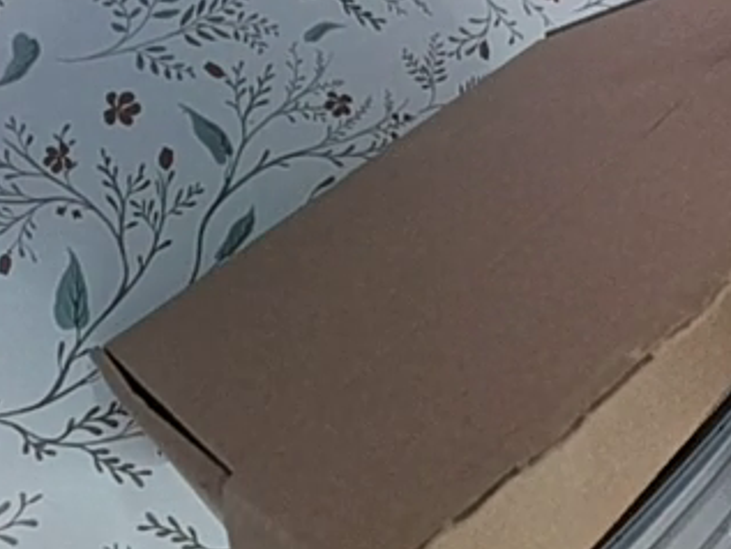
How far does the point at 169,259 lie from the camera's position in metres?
0.319

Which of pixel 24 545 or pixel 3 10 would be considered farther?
pixel 3 10

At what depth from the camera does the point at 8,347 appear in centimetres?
28.2

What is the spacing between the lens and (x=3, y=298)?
28.4cm

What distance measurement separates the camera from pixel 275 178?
1.139 ft

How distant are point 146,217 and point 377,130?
0.122 m

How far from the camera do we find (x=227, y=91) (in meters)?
0.344

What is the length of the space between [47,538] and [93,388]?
63 millimetres

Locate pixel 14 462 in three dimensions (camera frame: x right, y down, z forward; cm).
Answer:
(-13.3, 7.4, 27.6)

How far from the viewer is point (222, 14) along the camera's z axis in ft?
1.148

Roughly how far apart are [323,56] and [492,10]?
0.119 metres

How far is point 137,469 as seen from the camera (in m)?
0.297

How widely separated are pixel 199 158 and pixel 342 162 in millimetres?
69

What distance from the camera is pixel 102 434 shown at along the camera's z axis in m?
0.293

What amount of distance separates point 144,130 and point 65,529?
0.555ft

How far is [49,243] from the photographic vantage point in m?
0.297

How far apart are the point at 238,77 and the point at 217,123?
1.03 inches

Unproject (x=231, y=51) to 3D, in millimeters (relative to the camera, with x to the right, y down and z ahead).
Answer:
(-61, -103, 349)

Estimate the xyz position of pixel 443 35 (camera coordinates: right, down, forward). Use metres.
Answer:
(0.043, -0.127, 0.408)
